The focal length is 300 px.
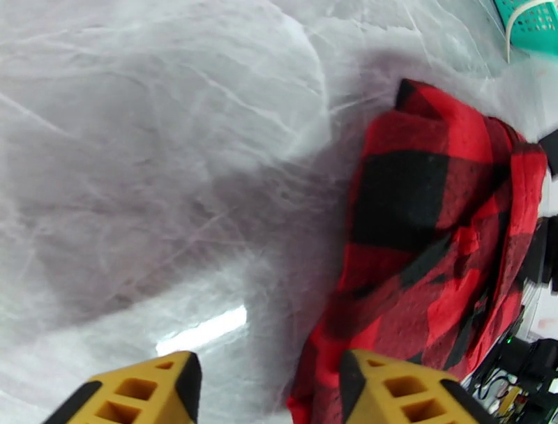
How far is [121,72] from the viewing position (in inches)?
3.55

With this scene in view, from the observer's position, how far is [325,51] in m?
0.122

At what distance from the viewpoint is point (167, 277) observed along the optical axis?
11.2 centimetres

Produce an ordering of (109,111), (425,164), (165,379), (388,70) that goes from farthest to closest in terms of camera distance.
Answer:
(388,70) → (425,164) → (109,111) → (165,379)

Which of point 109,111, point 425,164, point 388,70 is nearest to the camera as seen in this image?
point 109,111

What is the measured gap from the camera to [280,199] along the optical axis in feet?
0.414

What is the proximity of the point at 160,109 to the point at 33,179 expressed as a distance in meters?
0.059

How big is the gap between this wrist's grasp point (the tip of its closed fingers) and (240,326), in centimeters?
4.3

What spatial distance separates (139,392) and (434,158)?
14.5 cm

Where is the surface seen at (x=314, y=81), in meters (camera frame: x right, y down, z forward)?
(0.020, -0.062, 0.123)

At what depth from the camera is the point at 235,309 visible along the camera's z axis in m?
0.127

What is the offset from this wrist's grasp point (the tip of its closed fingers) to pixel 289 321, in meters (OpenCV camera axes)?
(0.007, 0.003, 0.050)

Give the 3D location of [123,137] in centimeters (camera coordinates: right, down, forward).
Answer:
(-5.5, -3.0, 9.6)

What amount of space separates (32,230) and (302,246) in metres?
0.120

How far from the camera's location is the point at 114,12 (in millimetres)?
81

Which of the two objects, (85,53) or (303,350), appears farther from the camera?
(303,350)

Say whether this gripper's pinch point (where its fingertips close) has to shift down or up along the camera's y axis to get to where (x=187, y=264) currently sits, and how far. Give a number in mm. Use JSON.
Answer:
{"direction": "up", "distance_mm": 30}

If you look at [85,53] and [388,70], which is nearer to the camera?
[85,53]

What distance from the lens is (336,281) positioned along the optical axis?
5.80 inches

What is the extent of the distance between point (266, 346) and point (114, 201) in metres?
0.099

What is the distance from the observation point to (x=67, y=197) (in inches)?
3.57

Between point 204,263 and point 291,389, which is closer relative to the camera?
point 204,263

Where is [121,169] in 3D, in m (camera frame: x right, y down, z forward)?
(-0.056, -0.018, 0.098)

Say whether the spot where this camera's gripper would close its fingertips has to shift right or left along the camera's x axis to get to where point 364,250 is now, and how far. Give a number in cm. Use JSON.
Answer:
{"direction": "right", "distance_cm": 4.0}

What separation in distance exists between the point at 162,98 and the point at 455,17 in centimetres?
24.7

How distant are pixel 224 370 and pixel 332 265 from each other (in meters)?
0.076

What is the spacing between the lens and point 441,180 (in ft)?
0.380
